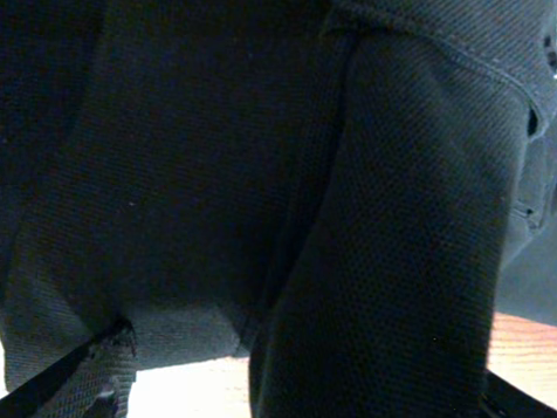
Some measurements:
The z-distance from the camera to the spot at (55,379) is 64 mm.
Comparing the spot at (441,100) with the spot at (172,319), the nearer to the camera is the spot at (441,100).
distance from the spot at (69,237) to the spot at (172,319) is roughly 34 mm
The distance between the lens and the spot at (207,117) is 95 mm.
